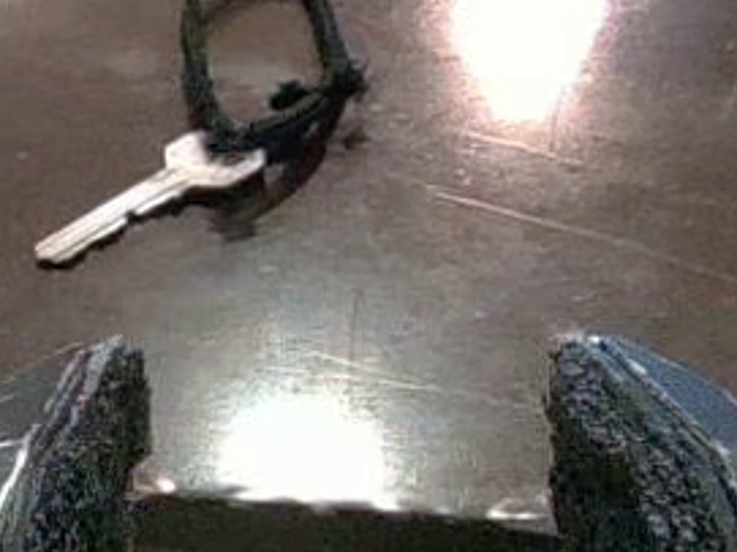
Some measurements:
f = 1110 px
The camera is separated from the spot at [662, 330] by 211 millimetres.
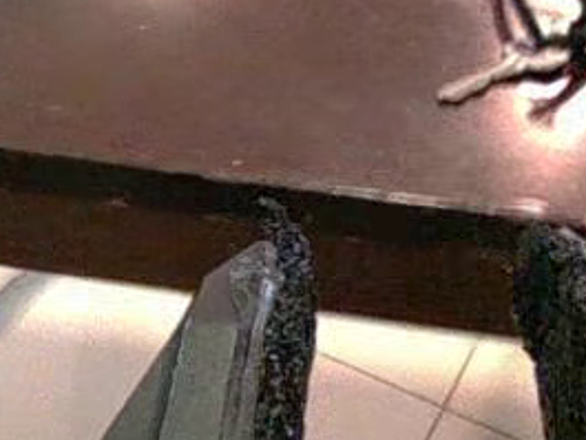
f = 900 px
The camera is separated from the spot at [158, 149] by 264 millimetres.
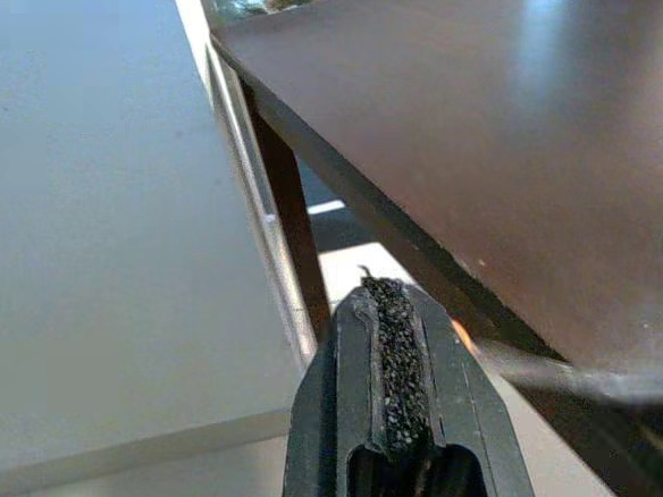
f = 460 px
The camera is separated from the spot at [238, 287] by 658 millimetres.
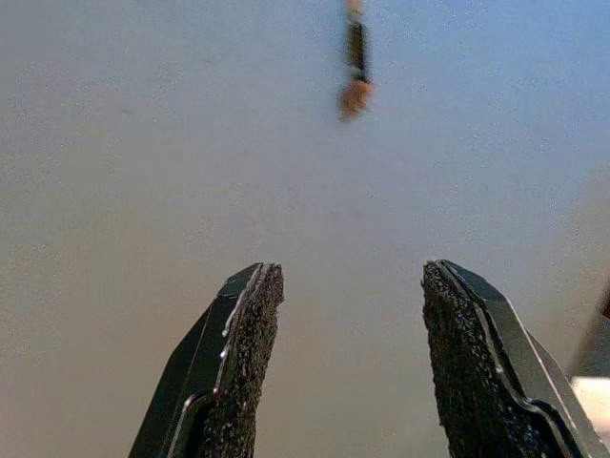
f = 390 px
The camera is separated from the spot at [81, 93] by 313 millimetres.
